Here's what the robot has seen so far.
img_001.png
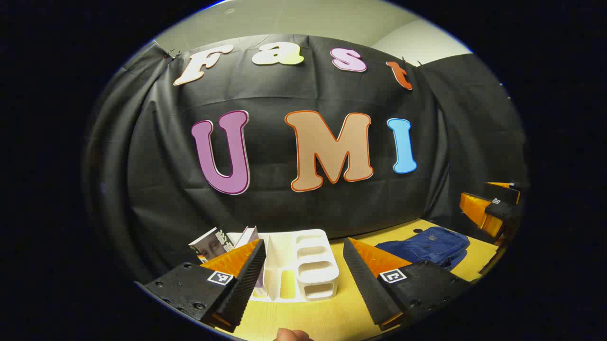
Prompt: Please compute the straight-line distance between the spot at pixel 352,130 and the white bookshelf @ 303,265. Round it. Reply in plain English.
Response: The segment joining the spot at pixel 352,130 and the white bookshelf @ 303,265 has a length of 53 cm.

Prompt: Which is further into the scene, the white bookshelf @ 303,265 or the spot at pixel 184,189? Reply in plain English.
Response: Comparing how far the white bookshelf @ 303,265 and the spot at pixel 184,189 are from the camera, the farther is the spot at pixel 184,189.

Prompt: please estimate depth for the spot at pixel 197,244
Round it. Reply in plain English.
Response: In camera coordinates, the spot at pixel 197,244 has a depth of 27 cm.

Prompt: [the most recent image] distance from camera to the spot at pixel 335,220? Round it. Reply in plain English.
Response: Looking through the camera, the spot at pixel 335,220 is about 61 cm away.

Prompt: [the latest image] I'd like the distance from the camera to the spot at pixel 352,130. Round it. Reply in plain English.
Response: In camera coordinates, the spot at pixel 352,130 has a depth of 53 cm.

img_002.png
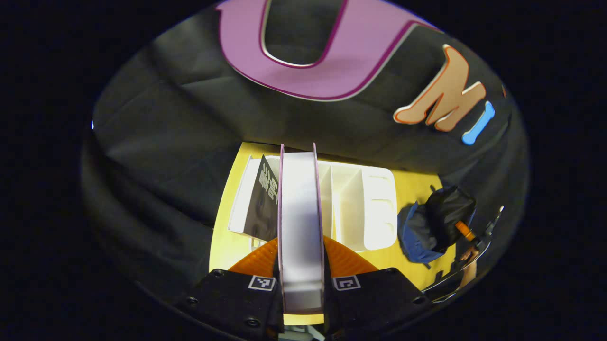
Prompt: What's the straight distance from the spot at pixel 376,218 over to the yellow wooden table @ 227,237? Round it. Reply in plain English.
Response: The distance separating the spot at pixel 376,218 and the yellow wooden table @ 227,237 is roughly 44 cm.

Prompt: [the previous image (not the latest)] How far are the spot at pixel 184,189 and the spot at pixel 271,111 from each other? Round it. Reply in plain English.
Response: The segment joining the spot at pixel 184,189 and the spot at pixel 271,111 has a length of 52 cm.

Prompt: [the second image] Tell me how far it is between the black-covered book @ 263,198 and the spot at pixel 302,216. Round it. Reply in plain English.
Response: A string stretched from the black-covered book @ 263,198 to the spot at pixel 302,216 would measure 18 cm.

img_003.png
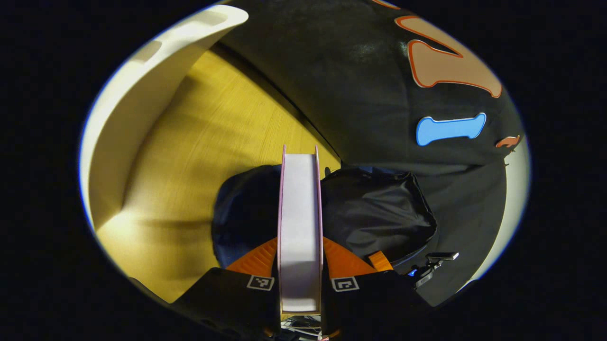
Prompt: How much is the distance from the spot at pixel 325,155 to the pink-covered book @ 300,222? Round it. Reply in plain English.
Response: The spot at pixel 325,155 and the pink-covered book @ 300,222 are 48 cm apart.

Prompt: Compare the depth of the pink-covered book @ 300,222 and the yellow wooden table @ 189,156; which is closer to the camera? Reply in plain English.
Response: Of the pink-covered book @ 300,222 and the yellow wooden table @ 189,156, nearest the camera position is the pink-covered book.

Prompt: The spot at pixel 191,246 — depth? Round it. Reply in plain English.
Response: Along the camera's viewing axis, the spot at pixel 191,246 is 15 cm out.

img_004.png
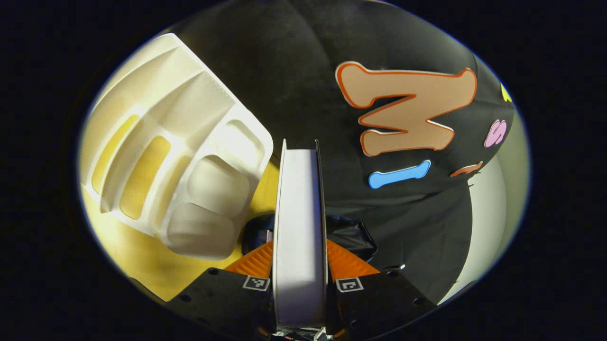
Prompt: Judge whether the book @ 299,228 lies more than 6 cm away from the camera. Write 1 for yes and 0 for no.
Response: 1

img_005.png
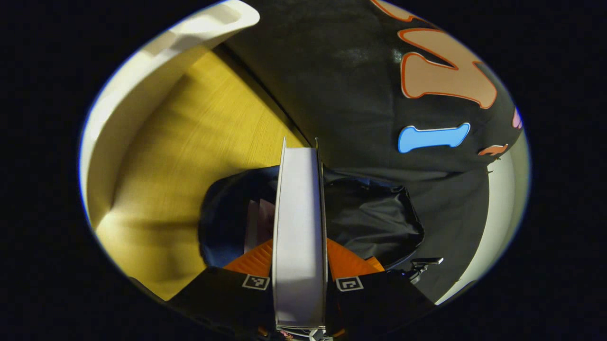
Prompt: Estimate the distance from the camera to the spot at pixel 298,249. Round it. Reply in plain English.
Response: The distance from the camera to the spot at pixel 298,249 is 10 cm.

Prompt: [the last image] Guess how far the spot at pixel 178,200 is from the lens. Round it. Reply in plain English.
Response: Along the camera's viewing axis, the spot at pixel 178,200 is 14 cm out.

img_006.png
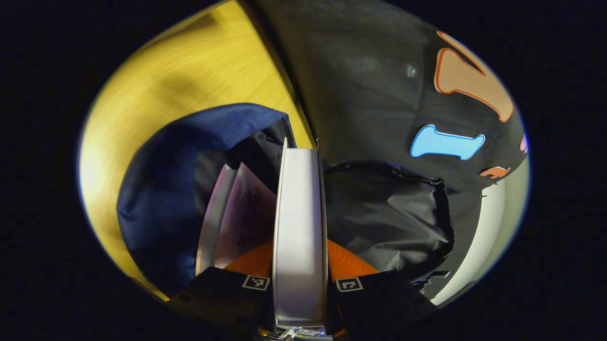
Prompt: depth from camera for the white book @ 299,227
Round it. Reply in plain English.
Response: In this image, the depth of the white book @ 299,227 is roughly 11 cm.

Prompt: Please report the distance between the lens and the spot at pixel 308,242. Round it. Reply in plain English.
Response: The z-distance from the camera to the spot at pixel 308,242 is 10 cm.

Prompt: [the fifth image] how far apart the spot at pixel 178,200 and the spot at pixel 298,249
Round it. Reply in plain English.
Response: Going straight from the spot at pixel 178,200 to the spot at pixel 298,249 covers 16 cm.

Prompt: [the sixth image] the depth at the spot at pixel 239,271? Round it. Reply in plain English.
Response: The z-distance from the camera to the spot at pixel 239,271 is 7 cm.

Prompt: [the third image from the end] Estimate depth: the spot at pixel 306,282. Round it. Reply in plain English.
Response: The camera sees the spot at pixel 306,282 at a depth of 8 cm.

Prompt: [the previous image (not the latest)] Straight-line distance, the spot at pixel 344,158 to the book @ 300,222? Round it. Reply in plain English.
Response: Going straight from the spot at pixel 344,158 to the book @ 300,222 covers 43 cm.

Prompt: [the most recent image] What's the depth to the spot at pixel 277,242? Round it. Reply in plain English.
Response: The camera depth at the spot at pixel 277,242 is 10 cm.

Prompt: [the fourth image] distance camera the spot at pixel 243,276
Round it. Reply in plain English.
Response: The spot at pixel 243,276 is at a depth of 6 cm.

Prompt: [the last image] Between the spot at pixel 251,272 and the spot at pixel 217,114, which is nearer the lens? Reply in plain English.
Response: Looking at the spot at pixel 217,114 and the spot at pixel 251,272, the camera sits closer to the spot at pixel 251,272.

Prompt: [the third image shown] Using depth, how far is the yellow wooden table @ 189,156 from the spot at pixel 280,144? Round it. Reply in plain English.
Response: The segment joining the yellow wooden table @ 189,156 and the spot at pixel 280,144 has a length of 22 cm.

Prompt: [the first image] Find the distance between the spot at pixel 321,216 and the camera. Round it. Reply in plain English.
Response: The depth of the spot at pixel 321,216 is 59 cm.

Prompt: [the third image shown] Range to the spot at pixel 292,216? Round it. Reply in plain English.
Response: From where the picture was taken, the spot at pixel 292,216 is about 11 cm away.

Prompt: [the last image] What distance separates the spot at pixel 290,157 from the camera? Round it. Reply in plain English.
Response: The distance between the lens and the spot at pixel 290,157 is 15 cm.

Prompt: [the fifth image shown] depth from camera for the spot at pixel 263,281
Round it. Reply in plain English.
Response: By my estimate, the spot at pixel 263,281 is 6 cm from the camera.

